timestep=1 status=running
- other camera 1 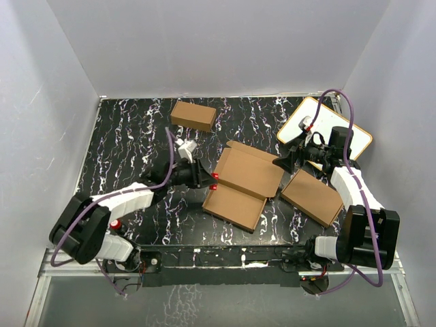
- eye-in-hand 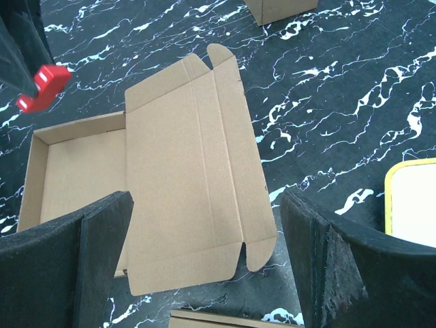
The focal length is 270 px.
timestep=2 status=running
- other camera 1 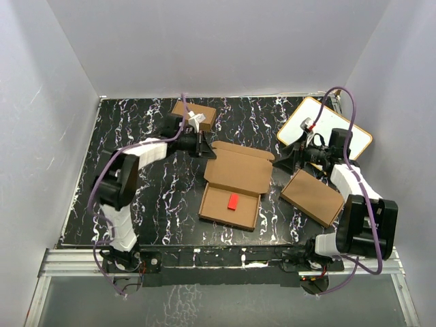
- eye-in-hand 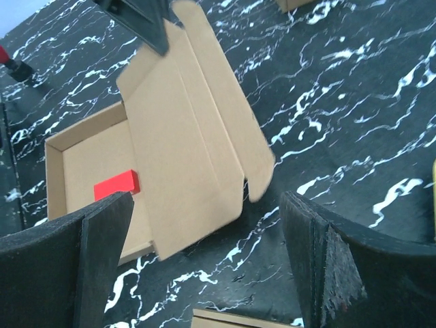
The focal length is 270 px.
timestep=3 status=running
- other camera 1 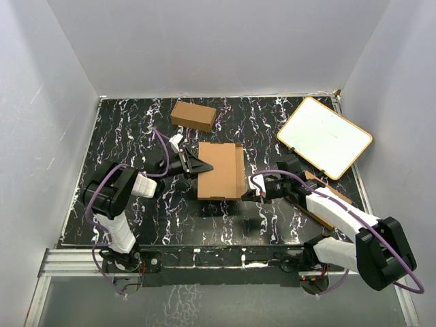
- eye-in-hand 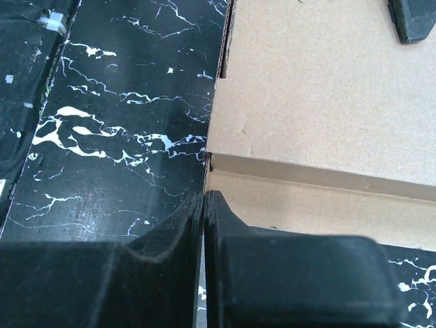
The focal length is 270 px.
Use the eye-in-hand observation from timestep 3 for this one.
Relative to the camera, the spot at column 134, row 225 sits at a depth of 223 millimetres.
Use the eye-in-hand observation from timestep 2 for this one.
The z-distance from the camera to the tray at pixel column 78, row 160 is 393 millimetres.
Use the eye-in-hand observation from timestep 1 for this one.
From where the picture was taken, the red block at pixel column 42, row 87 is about 268 millimetres away.
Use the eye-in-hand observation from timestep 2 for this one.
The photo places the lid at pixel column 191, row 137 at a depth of 264 millimetres.
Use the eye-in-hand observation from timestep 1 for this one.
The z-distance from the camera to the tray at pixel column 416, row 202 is 242 millimetres.
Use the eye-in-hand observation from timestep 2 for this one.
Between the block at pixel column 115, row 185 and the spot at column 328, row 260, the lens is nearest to the spot at column 328, row 260.
